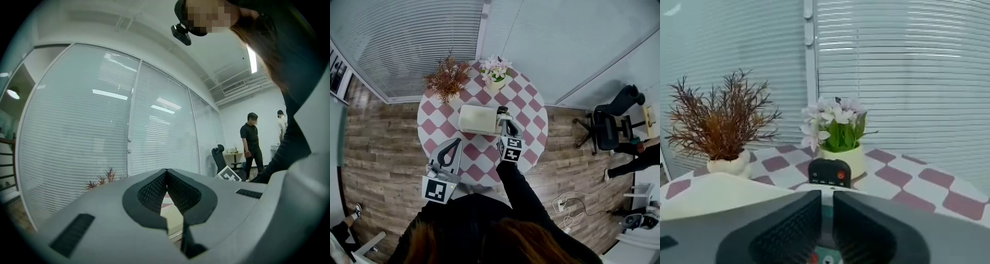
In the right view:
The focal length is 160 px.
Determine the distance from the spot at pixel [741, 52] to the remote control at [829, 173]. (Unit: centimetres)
Roughly 68.6 centimetres in a straight line.
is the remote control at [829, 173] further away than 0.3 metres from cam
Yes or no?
no
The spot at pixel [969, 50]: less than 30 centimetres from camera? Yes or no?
no
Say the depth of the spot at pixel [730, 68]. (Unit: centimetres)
Around 64.0 centimetres.
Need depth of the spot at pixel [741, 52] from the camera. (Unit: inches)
About 24.0 inches.
